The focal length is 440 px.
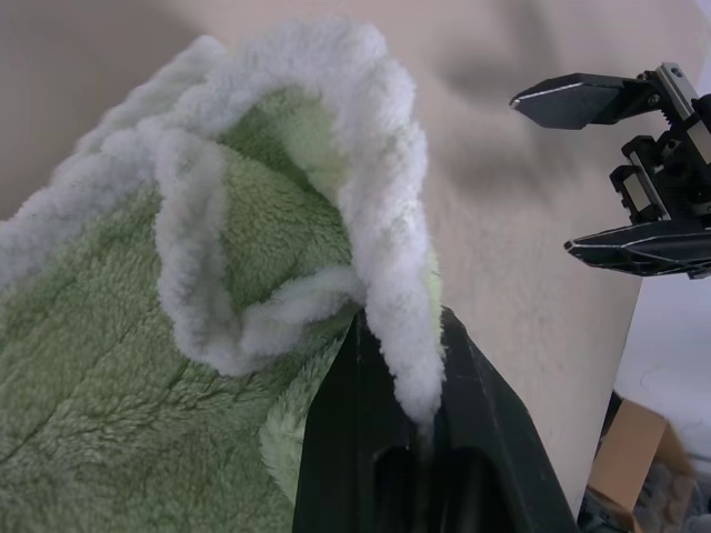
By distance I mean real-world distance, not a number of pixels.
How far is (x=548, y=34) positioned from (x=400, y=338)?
320mm

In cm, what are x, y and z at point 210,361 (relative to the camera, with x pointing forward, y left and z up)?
(7.7, 2.6, -1.7)

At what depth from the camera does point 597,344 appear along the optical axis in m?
0.301

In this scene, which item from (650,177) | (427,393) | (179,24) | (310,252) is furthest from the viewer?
(650,177)

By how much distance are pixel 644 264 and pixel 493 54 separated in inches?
6.13

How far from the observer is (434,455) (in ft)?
0.200

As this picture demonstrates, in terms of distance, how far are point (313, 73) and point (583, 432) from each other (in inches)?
11.74

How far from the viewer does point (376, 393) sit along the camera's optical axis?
61mm

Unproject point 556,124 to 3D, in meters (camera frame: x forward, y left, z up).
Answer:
(0.217, -0.100, 0.072)

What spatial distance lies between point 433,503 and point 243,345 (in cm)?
4.0

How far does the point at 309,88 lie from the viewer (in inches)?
2.86

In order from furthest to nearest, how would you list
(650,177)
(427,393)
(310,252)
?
(650,177), (310,252), (427,393)

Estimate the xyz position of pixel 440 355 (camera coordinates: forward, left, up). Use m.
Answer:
(0.064, -0.012, -0.013)

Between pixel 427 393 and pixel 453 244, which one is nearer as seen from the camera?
pixel 427 393

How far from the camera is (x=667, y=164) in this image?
0.206 m

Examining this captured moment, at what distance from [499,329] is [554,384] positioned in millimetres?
62

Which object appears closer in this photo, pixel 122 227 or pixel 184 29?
pixel 122 227

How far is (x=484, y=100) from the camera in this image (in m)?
0.251

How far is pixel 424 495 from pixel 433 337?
2.2 cm

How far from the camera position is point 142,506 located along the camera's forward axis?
7.8 cm

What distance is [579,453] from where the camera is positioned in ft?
0.913

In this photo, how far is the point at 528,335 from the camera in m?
0.260

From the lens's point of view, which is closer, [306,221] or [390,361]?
[390,361]
